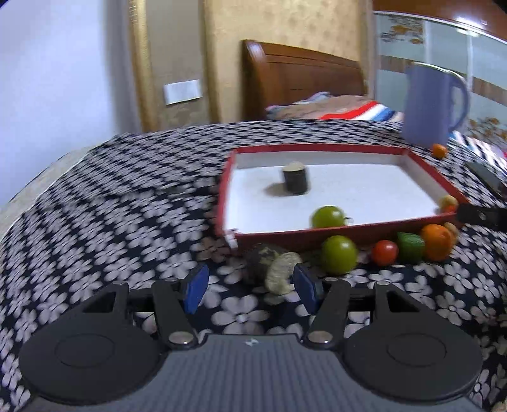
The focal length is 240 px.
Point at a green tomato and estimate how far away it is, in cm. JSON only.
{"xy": [328, 217], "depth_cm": 22.0}
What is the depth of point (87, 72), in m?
0.66
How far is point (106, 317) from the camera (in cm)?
6.1
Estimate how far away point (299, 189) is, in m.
0.30
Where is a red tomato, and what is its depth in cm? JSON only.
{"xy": [384, 253], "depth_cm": 19.1}
